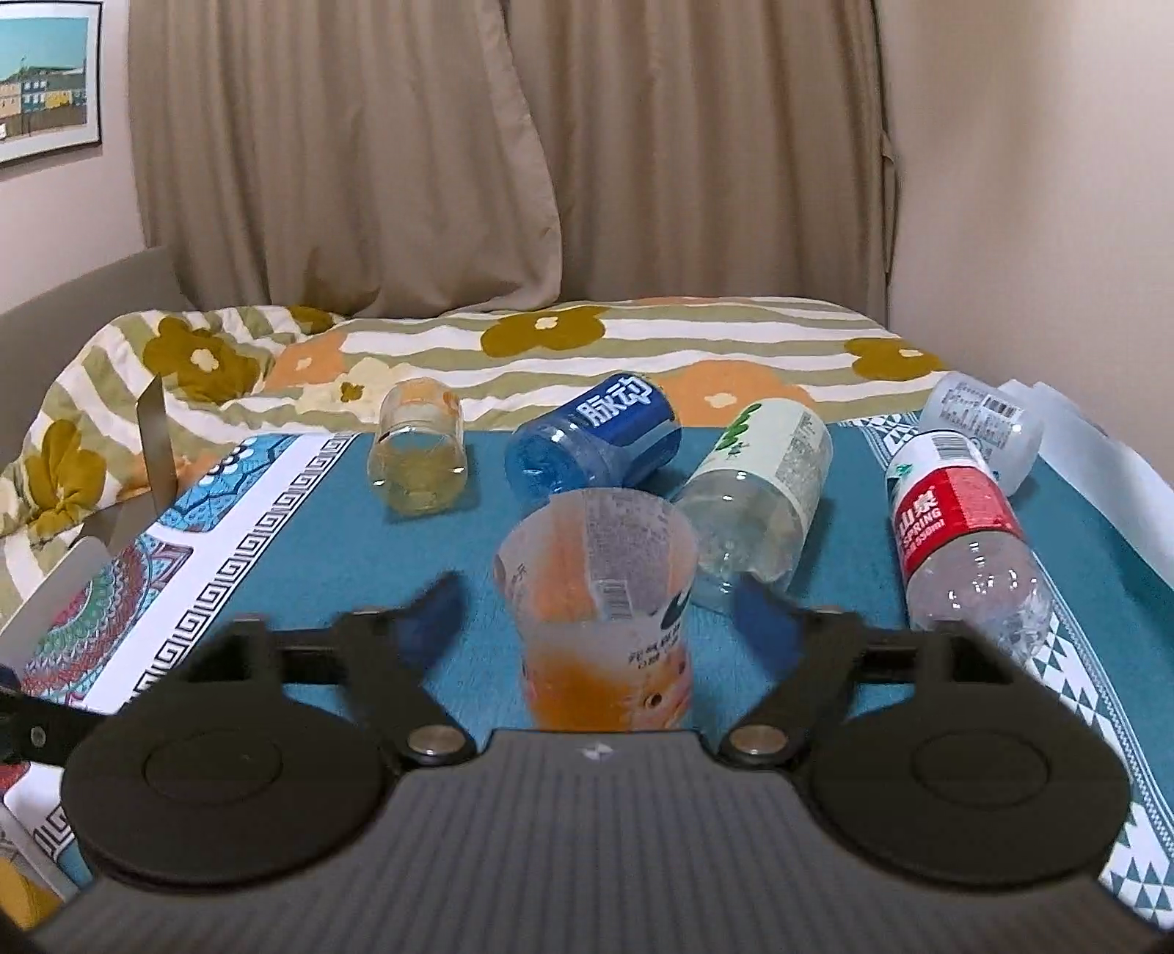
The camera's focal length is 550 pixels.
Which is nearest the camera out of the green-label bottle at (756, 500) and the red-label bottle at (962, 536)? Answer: The red-label bottle
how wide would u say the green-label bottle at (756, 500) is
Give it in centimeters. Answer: Around 5.9 cm
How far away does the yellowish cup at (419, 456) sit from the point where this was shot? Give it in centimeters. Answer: Around 30.4 cm
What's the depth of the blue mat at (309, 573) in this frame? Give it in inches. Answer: Around 10.9 in
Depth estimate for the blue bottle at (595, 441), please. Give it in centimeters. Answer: Around 27.0 cm
